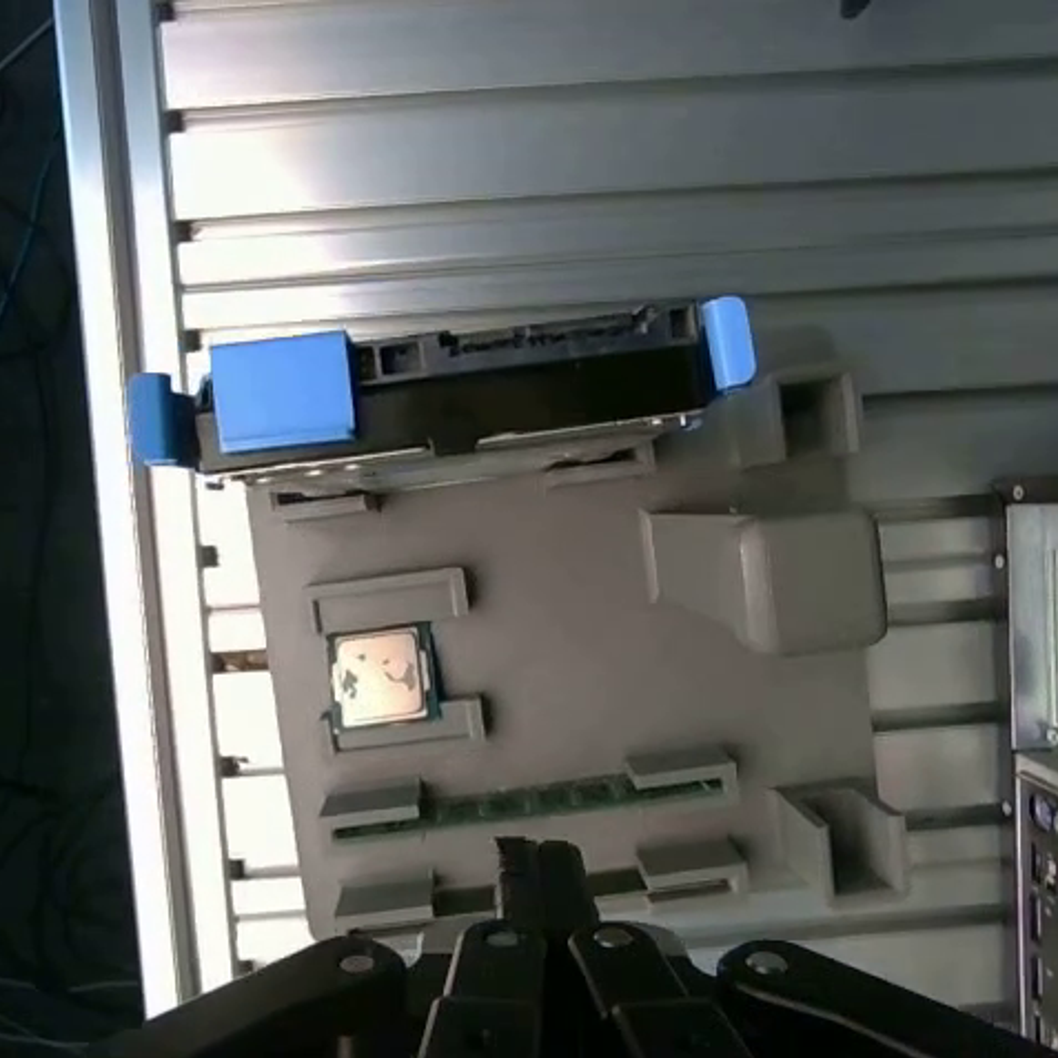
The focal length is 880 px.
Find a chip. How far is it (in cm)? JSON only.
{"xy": [380, 677], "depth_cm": 30.9}
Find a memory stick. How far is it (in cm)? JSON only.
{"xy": [526, 804], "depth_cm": 30.9}
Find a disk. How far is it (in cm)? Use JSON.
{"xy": [502, 373], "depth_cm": 16.7}
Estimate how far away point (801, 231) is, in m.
0.319
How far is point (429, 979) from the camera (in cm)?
11.2
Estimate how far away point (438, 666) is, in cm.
31.8
